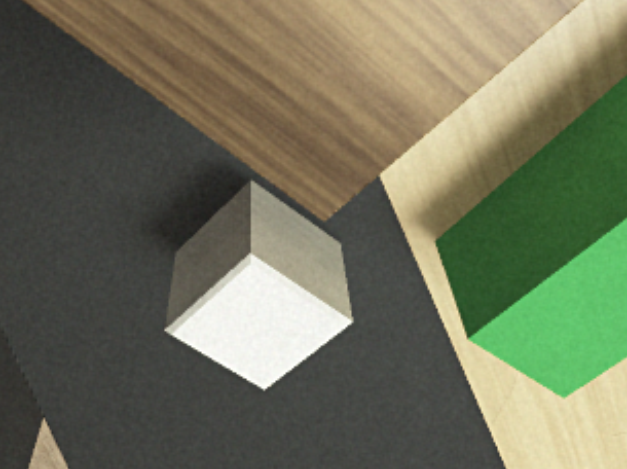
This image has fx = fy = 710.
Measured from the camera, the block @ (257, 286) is 7 in away.
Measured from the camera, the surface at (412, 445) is 10 in away.
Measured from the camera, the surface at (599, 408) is 10 in away.
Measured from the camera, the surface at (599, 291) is 7 in away.
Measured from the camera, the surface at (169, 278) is 8 in away.
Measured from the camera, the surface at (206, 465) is 10 in away.
